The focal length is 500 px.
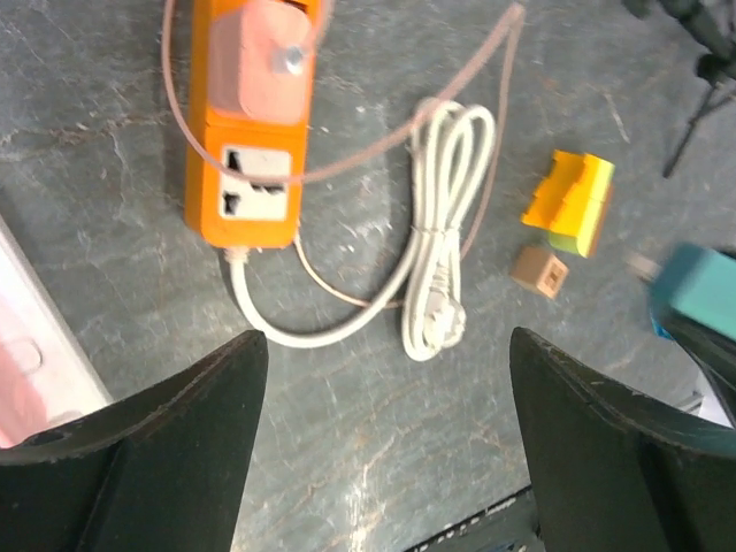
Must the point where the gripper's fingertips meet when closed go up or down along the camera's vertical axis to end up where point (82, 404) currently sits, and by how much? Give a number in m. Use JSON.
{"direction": "down", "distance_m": 0.038}

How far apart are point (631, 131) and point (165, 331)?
1.417ft

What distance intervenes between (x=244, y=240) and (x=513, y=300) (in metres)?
0.262

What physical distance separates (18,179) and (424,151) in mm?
207

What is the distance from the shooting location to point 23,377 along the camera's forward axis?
0.208 metres

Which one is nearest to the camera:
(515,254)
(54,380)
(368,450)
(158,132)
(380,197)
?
(54,380)

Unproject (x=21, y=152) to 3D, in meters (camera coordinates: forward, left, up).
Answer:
(0.214, 0.145, 0.052)

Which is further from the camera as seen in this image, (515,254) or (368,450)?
(515,254)

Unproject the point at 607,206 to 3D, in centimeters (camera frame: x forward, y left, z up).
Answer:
(46.4, -23.0, 6.7)

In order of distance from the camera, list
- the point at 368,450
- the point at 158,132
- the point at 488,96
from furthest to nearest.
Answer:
the point at 368,450 > the point at 488,96 > the point at 158,132

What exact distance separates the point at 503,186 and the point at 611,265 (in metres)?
0.198

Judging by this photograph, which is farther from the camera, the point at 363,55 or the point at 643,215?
the point at 643,215

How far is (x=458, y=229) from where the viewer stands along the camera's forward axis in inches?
13.05

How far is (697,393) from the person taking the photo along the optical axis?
2.501 ft

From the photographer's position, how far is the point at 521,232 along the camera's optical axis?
0.405m

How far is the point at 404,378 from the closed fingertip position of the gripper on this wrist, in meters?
0.239

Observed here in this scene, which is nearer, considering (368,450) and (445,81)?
(445,81)

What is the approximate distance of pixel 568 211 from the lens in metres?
0.382

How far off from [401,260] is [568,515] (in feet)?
0.831

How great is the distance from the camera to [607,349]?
54.7cm

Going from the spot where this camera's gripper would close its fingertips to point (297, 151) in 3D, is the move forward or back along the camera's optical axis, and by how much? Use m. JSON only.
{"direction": "forward", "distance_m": 0.098}

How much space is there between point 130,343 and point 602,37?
0.408 meters

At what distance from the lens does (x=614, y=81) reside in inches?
16.39

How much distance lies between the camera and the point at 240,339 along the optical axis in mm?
134

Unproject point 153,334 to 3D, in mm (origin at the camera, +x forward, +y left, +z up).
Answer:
(266, 112, -30)

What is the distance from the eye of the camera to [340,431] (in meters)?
0.359

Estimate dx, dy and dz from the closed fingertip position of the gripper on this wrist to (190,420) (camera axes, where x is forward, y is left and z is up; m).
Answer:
(-0.057, 0.038, -0.007)
